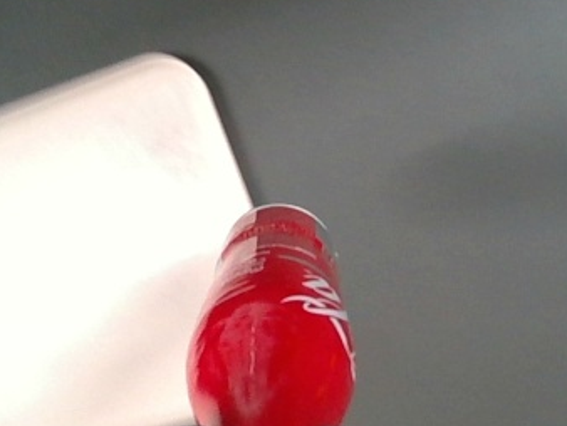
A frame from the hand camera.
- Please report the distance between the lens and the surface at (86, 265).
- 18.9 inches
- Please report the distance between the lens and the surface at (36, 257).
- 18.9 inches
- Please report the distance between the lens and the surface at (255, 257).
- 8.5 inches
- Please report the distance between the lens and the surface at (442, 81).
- 17.6 inches
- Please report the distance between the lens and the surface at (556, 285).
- 18.7 inches
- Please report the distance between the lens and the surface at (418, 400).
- 19.6 inches
